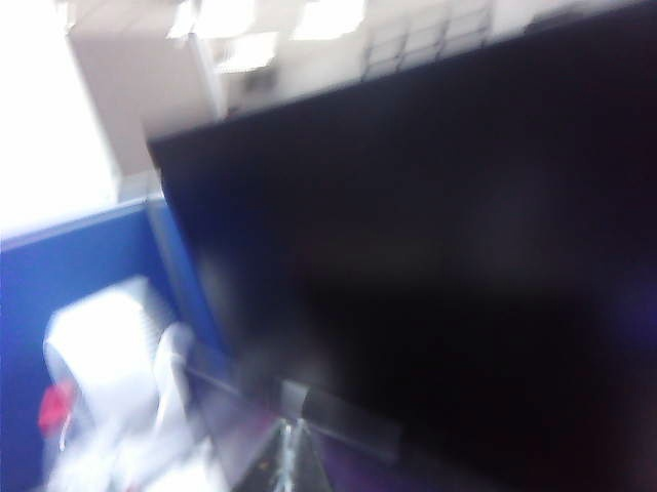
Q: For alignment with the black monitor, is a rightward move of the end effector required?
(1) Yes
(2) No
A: 1
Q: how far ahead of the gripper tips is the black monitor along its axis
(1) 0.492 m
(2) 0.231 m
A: 2
